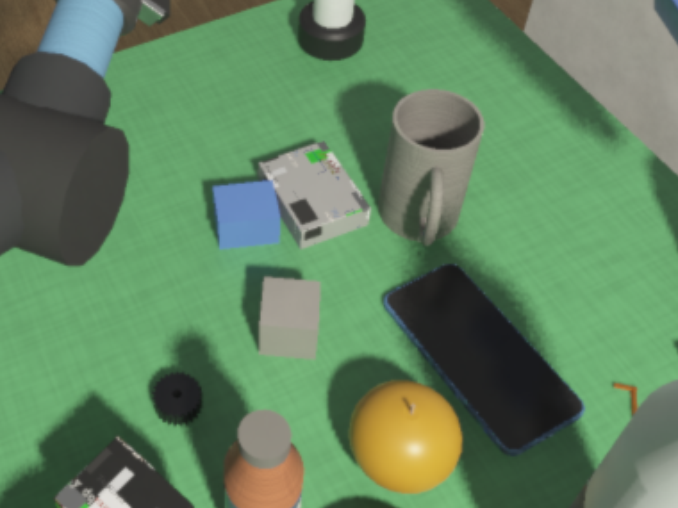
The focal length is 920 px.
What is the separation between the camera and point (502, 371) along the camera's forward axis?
2.417ft

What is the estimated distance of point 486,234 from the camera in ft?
2.70

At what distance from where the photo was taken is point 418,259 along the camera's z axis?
803mm

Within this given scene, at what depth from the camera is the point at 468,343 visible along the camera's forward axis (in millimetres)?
749

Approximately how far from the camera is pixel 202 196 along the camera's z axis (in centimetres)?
82.4

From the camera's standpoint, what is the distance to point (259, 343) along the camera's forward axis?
2.364 ft

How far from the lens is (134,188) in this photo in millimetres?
824

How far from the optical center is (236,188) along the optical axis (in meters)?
0.79

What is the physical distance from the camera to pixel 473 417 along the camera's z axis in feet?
2.36
